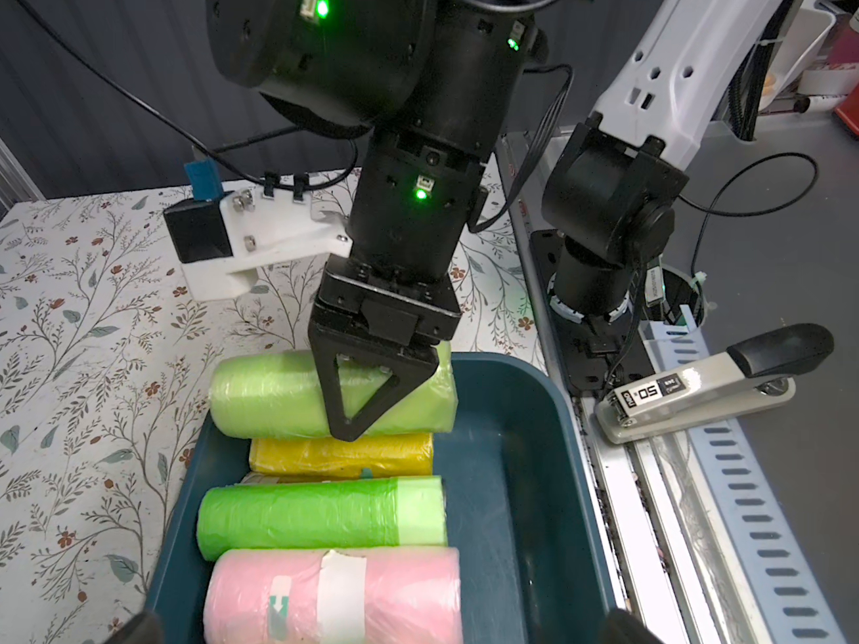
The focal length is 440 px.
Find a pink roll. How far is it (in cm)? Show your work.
Location: (265, 614)
Edges: (204, 608), (459, 608)
Size in pixels = 459 - 204 = 255 px
Real size ≈ 12.7 cm
Depth = focal length * real size / size in pixels = 440 * 12.7 / 255 = 21.9 cm
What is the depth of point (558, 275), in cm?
40.1
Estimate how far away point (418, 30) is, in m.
0.146
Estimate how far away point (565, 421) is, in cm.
28.0
